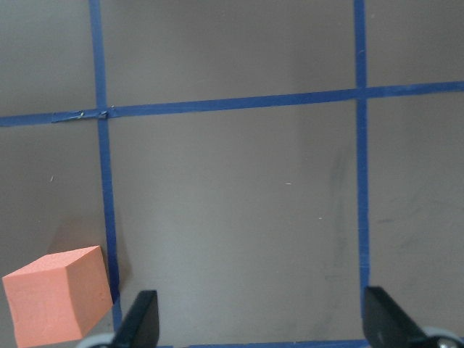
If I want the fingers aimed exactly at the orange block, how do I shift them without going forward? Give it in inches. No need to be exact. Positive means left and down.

6, 2

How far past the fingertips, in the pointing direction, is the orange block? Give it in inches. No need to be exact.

4

